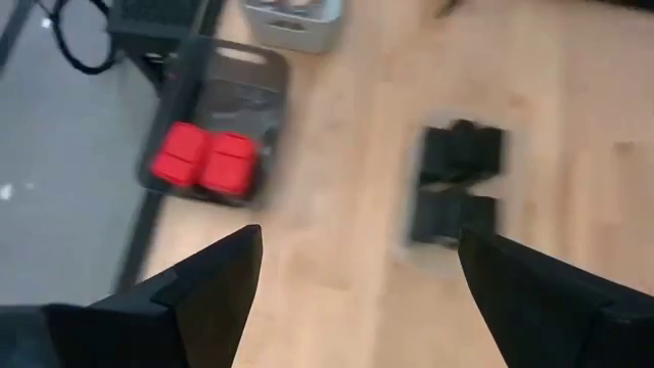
TCP to the light grey bin at x=300, y=32 along tool axis	15 inches
Vertical TCP aim correction toward the light grey bin at x=300, y=32 (wrist cam)	Up
lateral correction for the light grey bin at x=300, y=32	Left
